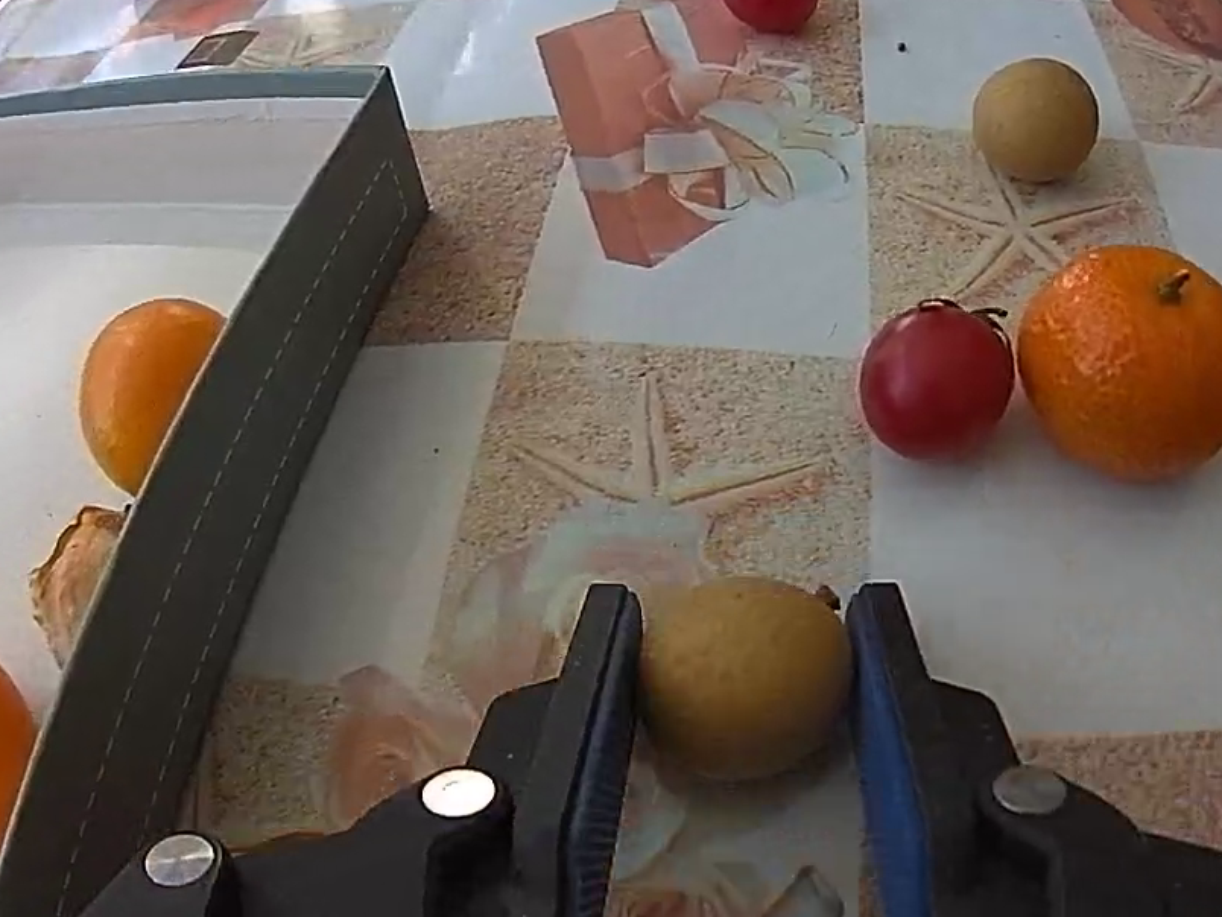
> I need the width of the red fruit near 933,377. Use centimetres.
About 2.3 centimeters.
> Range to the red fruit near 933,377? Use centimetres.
About 13.3 centimeters.
